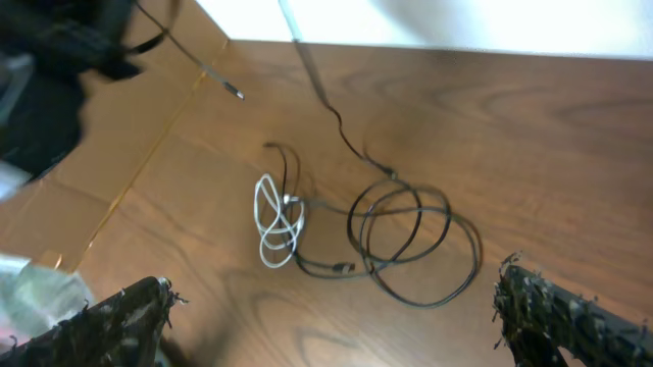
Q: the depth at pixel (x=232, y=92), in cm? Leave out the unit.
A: 89.6
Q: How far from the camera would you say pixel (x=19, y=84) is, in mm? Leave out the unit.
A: 195
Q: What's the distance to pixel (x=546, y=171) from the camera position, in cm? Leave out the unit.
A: 44.8
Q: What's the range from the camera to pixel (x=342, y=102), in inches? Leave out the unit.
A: 26.9
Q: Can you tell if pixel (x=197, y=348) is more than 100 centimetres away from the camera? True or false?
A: false
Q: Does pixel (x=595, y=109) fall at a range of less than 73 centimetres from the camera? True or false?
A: true
